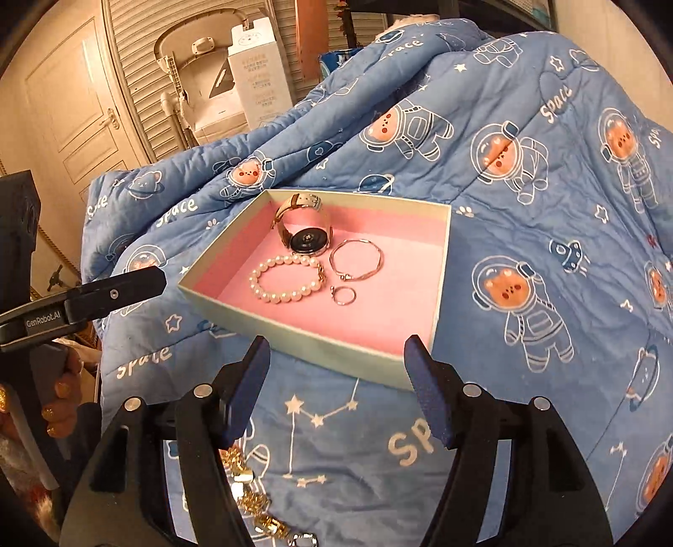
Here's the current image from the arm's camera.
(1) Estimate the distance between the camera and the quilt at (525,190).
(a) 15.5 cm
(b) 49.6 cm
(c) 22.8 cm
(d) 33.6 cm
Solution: c
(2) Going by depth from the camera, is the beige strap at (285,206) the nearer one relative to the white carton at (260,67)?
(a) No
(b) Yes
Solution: b
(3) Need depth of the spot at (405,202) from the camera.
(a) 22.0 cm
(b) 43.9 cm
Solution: a
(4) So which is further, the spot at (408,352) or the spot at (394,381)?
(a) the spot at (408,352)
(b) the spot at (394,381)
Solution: b
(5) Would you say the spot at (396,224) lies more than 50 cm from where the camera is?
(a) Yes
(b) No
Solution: b
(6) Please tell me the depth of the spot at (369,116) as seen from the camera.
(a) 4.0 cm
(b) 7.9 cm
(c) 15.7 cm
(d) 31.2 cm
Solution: d
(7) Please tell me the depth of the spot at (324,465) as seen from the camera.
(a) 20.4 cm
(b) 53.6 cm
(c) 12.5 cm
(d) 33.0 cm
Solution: c
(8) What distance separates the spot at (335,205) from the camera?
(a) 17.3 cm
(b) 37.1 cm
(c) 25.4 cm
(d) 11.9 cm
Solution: c
